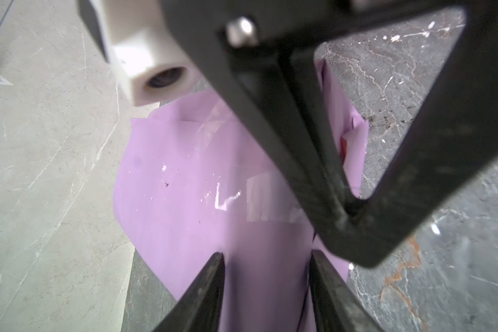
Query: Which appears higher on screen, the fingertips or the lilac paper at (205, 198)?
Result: In the picture, the lilac paper at (205, 198) appears higher than the fingertips.
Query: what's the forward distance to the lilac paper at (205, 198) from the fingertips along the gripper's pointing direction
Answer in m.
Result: 0.030m in the pointing direction.
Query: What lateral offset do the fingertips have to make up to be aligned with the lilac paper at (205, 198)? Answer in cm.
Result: Around 3.6cm left.
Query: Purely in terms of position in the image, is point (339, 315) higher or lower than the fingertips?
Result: Point (339, 315) is lower in the image.
